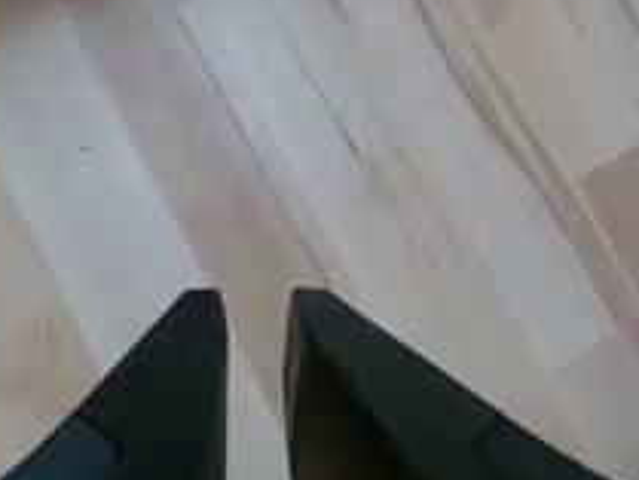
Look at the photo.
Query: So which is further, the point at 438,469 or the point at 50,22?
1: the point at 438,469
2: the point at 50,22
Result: 2: the point at 50,22
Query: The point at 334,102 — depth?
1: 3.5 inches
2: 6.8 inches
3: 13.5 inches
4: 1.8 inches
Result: 3: 13.5 inches
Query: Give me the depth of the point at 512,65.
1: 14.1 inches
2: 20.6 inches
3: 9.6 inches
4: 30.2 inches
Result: 1: 14.1 inches
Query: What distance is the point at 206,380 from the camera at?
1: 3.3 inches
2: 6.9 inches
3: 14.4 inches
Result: 1: 3.3 inches
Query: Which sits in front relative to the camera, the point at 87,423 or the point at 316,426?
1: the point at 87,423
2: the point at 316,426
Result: 1: the point at 87,423
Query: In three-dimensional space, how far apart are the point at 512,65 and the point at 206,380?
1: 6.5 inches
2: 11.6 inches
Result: 2: 11.6 inches
